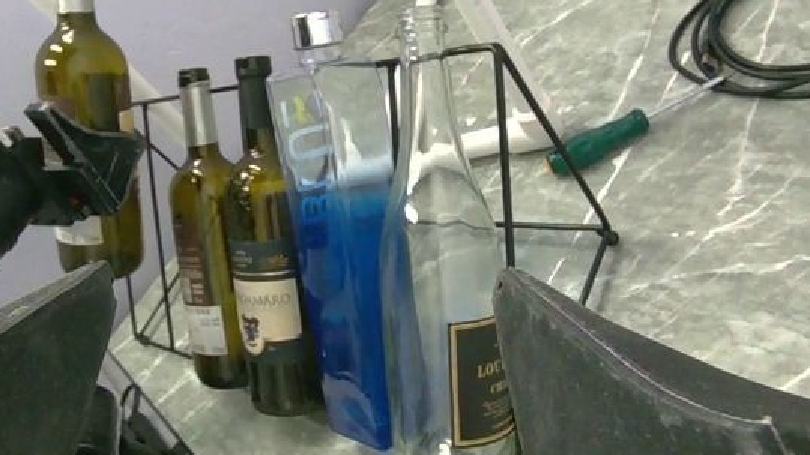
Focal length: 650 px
How far ahead of the fingertips, along the gripper's axis, is the wine bottle seen at (81, 65)? Reply in plain English. Answer: That'd be 316 millimetres.
lateral offset of the blue bottle seen at (329, 104) from the gripper fingers? Reply in plain English. Answer: Maybe 7 millimetres right.
Operator check: the wine bottle seen at (81, 65) left or right of TCP? Reply in plain English. Answer: Going by the photo, left.
How far is the blue bottle seen at (329, 104) in front of your fingers, counting only the direction they point? Reply in plain English. Answer: That'd be 255 millimetres.
